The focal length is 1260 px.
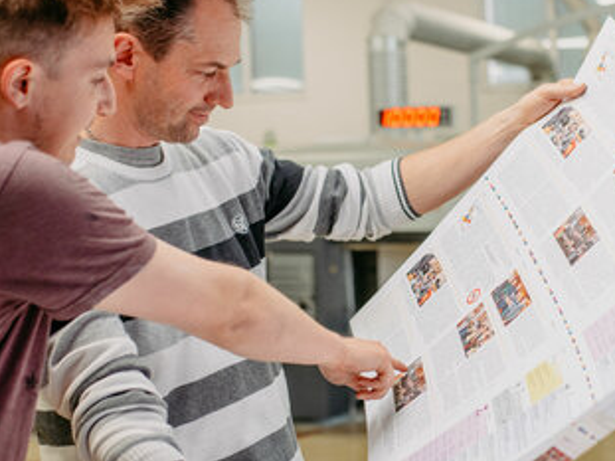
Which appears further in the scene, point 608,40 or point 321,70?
point 321,70

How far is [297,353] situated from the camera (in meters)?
1.34

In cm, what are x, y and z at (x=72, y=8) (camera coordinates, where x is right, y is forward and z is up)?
(-22, 120, 21)

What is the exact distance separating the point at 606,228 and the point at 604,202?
0.17ft

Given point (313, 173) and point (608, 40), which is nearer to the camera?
point (608, 40)

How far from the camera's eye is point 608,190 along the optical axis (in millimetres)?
1284

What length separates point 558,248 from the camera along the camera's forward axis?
1.31m

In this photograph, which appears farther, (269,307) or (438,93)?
(438,93)

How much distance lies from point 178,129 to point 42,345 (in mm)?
592

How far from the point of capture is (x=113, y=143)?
173 cm

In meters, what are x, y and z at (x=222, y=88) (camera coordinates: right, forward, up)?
(-0.12, 1.76, 0.20)

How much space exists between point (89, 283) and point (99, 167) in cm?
63

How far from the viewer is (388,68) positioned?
9907 mm

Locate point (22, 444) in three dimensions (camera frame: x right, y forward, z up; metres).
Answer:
(-0.26, 1.16, -0.20)

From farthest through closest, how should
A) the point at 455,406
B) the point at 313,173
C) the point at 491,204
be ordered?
the point at 313,173 → the point at 491,204 → the point at 455,406

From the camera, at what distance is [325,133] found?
13635mm

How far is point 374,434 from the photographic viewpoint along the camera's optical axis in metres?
1.52

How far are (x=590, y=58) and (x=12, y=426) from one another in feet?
2.89

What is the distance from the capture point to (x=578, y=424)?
1.01 meters

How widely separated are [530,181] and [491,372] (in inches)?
12.1

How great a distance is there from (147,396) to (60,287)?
367 mm

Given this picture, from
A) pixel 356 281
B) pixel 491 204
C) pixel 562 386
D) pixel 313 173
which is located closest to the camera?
pixel 562 386

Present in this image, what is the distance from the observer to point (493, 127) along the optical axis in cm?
181
